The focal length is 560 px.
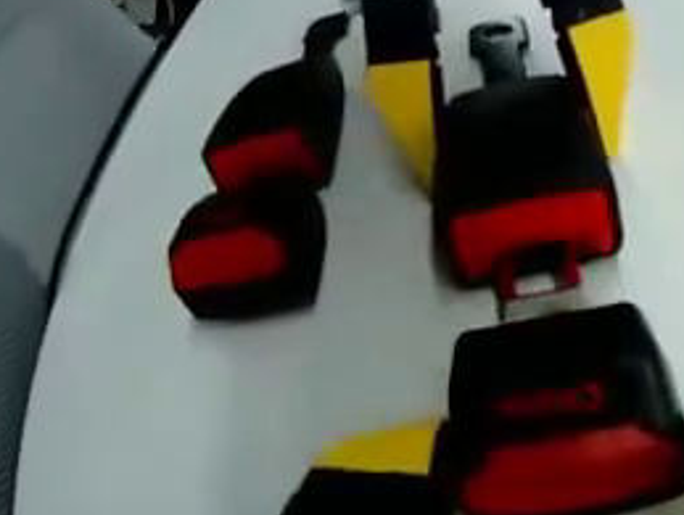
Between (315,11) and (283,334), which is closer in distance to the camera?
(283,334)

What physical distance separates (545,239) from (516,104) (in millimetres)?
52

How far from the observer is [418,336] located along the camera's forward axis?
162mm

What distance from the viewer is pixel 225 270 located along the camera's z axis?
17.6cm

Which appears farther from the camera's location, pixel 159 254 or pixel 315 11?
pixel 315 11

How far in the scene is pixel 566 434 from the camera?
0.10 m

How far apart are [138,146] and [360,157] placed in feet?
0.53

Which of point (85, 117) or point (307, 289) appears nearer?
point (307, 289)

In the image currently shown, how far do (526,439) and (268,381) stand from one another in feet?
0.31

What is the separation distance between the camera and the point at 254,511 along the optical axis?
14.8 cm

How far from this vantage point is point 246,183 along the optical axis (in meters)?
0.21

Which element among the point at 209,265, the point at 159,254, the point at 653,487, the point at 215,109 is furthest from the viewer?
the point at 215,109

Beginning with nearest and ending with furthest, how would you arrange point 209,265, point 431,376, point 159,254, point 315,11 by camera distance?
point 431,376
point 209,265
point 159,254
point 315,11

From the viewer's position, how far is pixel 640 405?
0.306ft

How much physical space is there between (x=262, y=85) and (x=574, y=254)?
0.15 metres

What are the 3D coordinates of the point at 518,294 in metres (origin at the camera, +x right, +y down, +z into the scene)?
(0.047, 0.010, 0.144)

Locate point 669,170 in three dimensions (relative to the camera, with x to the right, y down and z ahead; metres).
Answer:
(0.106, -0.027, 0.158)

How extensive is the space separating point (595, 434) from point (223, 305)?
125 mm

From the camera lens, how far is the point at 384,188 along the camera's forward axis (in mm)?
206

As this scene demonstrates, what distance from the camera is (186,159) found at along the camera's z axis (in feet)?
0.91

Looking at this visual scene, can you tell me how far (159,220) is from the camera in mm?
254

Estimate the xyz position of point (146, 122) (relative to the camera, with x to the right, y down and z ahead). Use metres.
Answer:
(-0.127, -0.076, 0.331)
